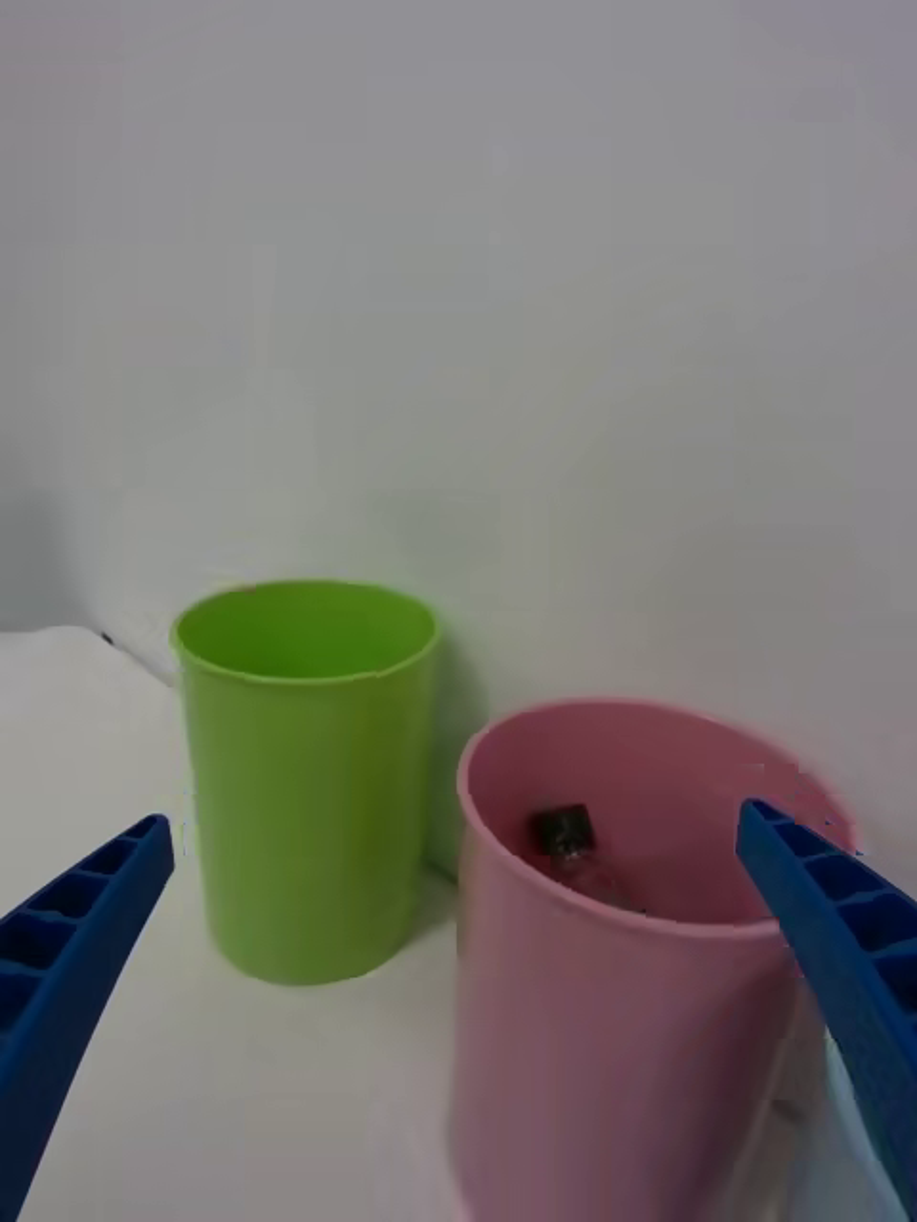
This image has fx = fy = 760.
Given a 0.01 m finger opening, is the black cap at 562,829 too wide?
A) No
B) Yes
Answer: B
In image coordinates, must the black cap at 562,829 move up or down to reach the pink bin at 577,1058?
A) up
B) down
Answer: B
